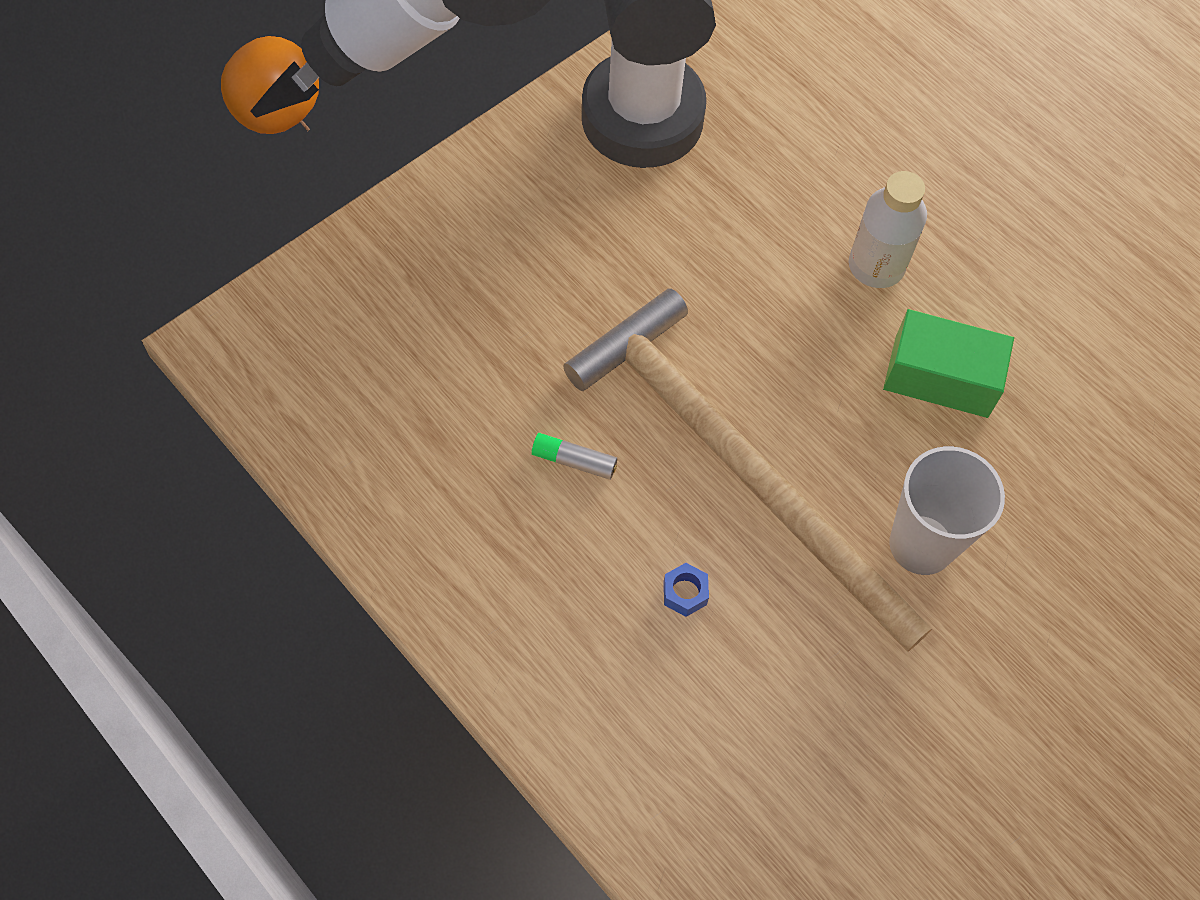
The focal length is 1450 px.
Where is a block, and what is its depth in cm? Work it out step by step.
Position in the image: (949, 363)
Opposite edges: (893, 348), (1005, 378)
Size in pixels = √((1005 − 893)² + (378 − 348)²) = 116 px
Physical size ≈ 8.9 cm
Depth = focal length × physical size / size in pixels = 1450 × 8.9 / 116 = 111.2 cm
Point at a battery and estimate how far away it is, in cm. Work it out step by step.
Position in the image: (574, 456)
Opposite edges: (533, 443), (615, 469)
Size in pixels = √((615 − 533)² + (469 − 443)²) = 86 px
Physical size ≈ 6.7 cm
Depth = focal length × physical size / size in pixels = 1450 × 6.7 / 86 = 113.0 cm
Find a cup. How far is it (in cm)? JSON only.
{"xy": [947, 505], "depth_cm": 109.4}
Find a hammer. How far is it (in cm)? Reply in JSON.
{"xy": [741, 457], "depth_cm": 111.2}
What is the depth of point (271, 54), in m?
1.145
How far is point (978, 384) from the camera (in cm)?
112.2
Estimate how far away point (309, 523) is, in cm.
110.4
